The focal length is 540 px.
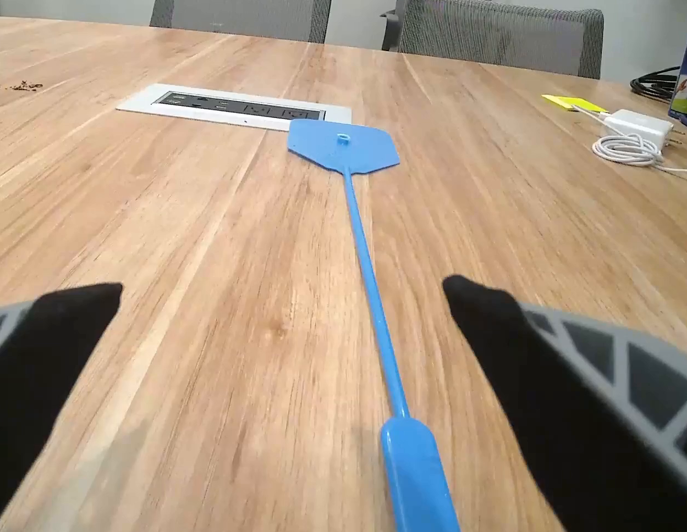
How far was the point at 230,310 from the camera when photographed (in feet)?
0.887

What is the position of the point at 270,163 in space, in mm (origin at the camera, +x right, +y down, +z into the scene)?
(-60, -84, 445)

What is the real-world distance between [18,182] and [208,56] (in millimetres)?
537

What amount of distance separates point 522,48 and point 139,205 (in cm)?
102.4

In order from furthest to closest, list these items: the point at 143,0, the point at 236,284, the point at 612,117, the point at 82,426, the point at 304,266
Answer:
1. the point at 143,0
2. the point at 612,117
3. the point at 304,266
4. the point at 236,284
5. the point at 82,426

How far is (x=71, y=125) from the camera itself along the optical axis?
0.458 metres

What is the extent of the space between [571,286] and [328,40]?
260.8 centimetres

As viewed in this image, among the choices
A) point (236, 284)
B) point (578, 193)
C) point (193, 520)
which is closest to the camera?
point (193, 520)

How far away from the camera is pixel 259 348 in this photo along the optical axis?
9.91 inches

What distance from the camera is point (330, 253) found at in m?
0.332

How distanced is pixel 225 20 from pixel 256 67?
535 mm

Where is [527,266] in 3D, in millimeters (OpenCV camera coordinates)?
(118, 2, 355)

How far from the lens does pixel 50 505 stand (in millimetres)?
169

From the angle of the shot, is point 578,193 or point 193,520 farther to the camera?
point 578,193

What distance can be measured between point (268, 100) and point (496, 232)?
34.0 cm

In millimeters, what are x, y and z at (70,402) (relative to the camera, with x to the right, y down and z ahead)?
(-105, 56, 205)

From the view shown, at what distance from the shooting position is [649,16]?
130.6 centimetres

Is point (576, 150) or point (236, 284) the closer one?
point (236, 284)

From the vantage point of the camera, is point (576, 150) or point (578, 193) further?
point (576, 150)

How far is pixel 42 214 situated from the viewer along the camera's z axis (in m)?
0.317

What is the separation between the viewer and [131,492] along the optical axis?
180 mm

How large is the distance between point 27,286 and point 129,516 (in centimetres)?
14.1

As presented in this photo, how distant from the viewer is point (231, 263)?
1.001ft
